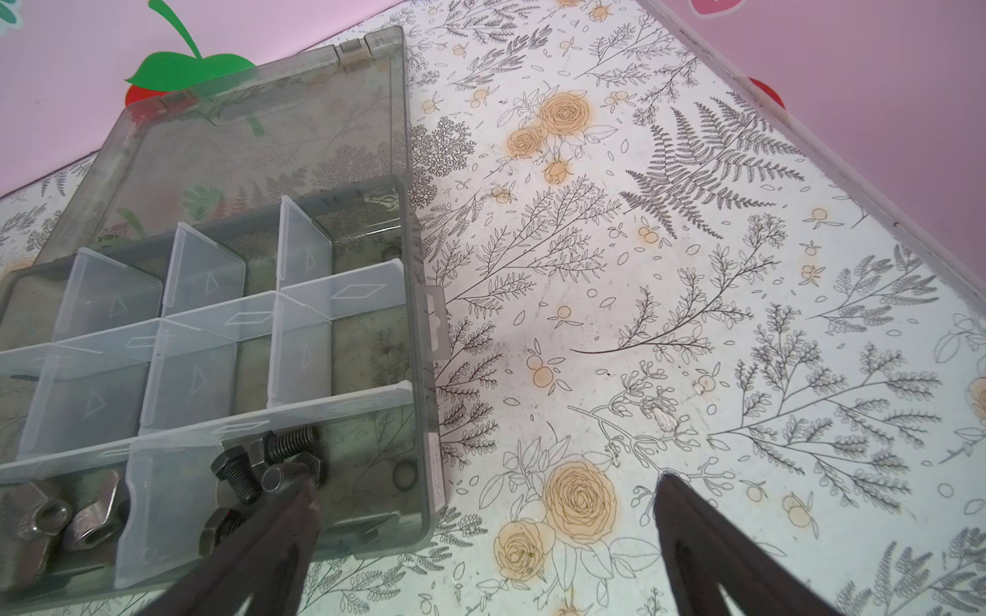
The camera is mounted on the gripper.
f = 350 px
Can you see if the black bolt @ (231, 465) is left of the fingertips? yes
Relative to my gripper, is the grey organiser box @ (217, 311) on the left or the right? left
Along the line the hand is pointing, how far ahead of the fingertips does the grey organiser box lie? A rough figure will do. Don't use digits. twelve centimetres
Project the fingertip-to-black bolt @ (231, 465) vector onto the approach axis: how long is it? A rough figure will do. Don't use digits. eight centimetres
